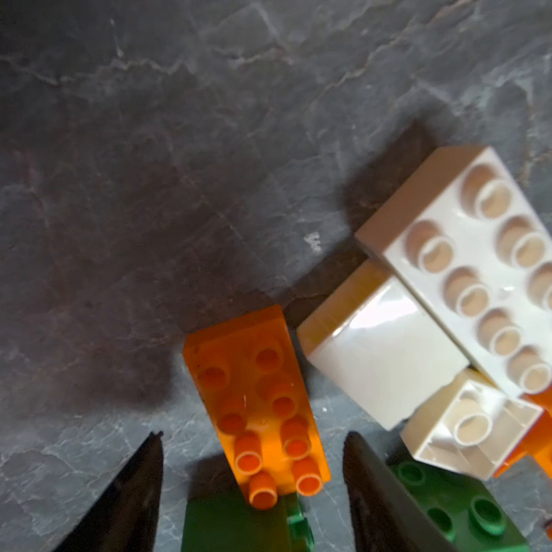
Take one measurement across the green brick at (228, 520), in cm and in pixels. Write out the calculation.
True size ≈ 4.6 cm
Edges: (184, 520), (307, 520)
Apparent size = 307 - 184 = 123 px
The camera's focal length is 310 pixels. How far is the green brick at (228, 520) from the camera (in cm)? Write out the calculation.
Distance = focal length · true size / apparent size = 310 · 4.6 / 123 = 11.6 cm
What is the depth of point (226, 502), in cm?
11.7
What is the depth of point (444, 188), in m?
0.072
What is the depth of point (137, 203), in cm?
8.6
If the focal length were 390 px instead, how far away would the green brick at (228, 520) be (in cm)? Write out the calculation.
Distance = focal length · true size / apparent size = 390 · 4.6 / 123 = 14.6 cm
